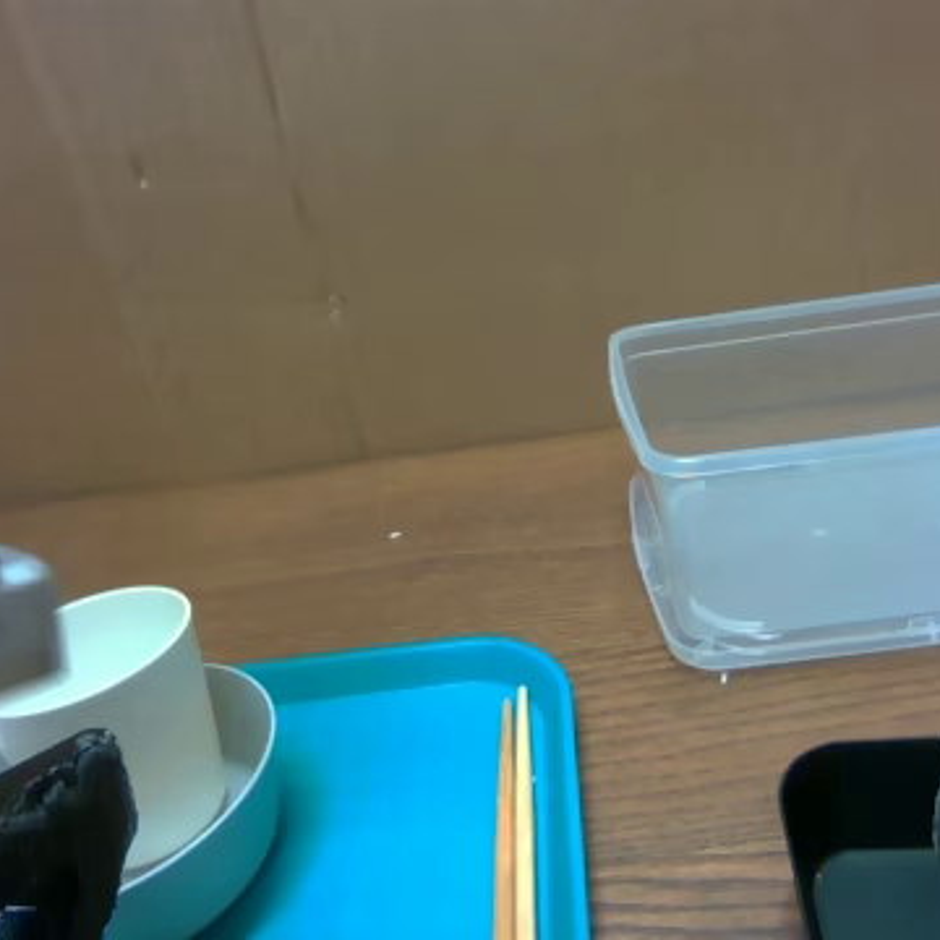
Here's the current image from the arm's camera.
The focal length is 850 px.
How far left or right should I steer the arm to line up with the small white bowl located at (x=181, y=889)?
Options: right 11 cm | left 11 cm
left 11 cm
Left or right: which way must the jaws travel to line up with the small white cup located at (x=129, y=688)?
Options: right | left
left
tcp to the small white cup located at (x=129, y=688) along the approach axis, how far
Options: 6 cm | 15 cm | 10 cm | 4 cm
15 cm
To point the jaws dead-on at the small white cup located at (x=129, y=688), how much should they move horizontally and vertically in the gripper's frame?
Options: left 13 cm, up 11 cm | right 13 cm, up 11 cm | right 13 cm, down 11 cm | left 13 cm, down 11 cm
left 13 cm, down 11 cm
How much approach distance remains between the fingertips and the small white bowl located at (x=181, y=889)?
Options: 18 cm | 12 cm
12 cm
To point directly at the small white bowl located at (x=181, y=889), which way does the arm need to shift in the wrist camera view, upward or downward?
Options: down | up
down
